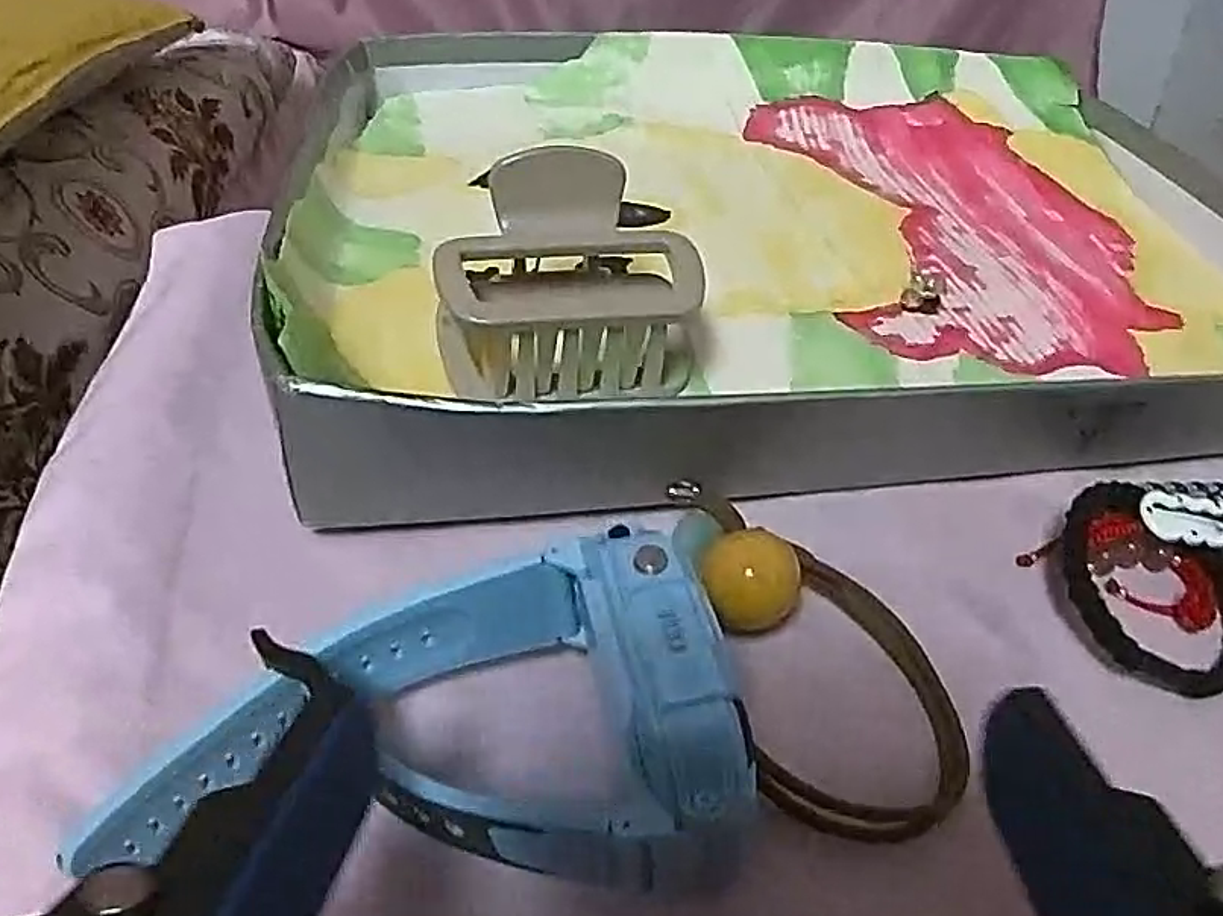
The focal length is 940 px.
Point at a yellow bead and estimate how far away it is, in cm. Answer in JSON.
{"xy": [750, 572], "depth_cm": 16.4}
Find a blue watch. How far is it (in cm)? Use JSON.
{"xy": [622, 599], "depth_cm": 13.1}
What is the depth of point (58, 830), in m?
0.12
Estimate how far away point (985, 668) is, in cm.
17.7
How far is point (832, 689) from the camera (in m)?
0.17
